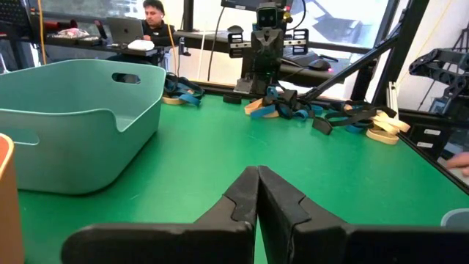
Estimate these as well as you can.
<question>Does the teal basket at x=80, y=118 lie on the left-hand or right-hand side of the gripper?</question>
<answer>left</answer>
<question>How far in front of the tool tip does the teal basket sit along the approach axis, ignoring sideways offset?</question>
<answer>13.7 cm</answer>
